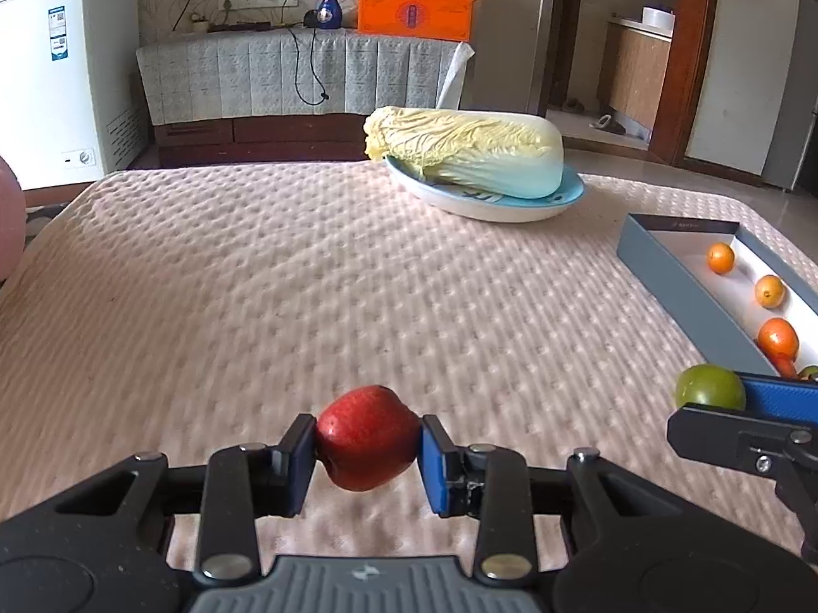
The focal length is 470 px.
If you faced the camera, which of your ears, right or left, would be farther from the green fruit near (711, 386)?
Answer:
right
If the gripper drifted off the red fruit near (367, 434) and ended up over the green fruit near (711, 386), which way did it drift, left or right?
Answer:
right
